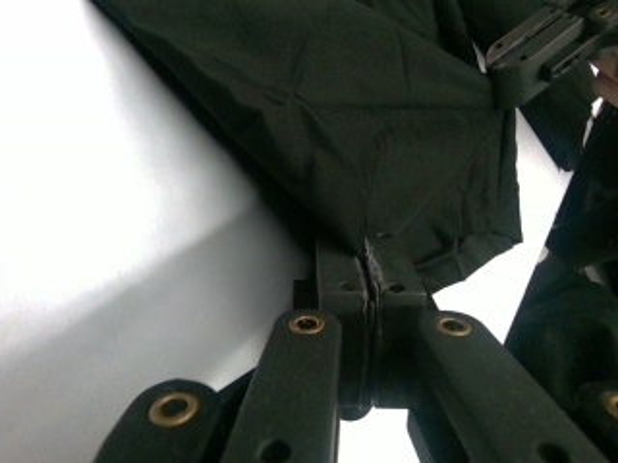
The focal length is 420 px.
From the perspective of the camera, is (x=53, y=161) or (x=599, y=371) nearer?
(x=53, y=161)

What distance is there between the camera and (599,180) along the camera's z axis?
104.3 centimetres

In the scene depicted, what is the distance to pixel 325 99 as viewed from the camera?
14.4 centimetres

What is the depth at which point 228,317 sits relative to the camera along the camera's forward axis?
4.52 inches

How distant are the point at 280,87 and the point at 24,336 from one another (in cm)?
9.5

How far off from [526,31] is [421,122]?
64 millimetres

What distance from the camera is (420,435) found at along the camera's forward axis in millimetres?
70

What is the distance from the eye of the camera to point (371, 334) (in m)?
0.083

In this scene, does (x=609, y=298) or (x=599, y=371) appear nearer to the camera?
(x=599, y=371)

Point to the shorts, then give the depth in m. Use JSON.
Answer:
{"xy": [342, 107], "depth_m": 0.149}

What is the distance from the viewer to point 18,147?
0.320 feet

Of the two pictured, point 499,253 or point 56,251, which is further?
point 499,253

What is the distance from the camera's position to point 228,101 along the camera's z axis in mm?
105

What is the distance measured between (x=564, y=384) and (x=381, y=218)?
0.713 feet

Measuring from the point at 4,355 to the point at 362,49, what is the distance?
14.7 centimetres

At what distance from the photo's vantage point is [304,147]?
0.385 feet

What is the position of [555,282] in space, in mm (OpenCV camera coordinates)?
(215, 45, 360)

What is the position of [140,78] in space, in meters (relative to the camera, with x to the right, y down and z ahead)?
(-0.040, -0.037, 0.100)
